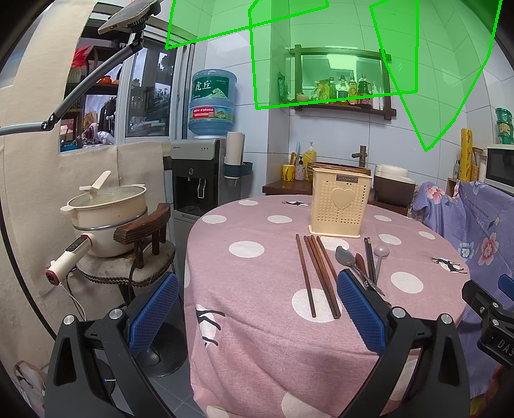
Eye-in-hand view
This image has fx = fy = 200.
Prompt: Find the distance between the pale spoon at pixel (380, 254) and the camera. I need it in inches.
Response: 13.8 in

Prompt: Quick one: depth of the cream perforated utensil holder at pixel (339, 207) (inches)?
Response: 16.9 in

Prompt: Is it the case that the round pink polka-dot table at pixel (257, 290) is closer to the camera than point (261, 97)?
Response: yep

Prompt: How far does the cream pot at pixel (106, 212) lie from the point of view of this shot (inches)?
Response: 16.1 in

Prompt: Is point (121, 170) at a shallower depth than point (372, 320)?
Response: nope

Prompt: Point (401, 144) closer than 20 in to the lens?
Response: nope

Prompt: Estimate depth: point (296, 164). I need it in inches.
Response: 52.5 in

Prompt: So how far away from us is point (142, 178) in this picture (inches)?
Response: 35.0 in

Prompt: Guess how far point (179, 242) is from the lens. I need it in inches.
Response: 45.7 in

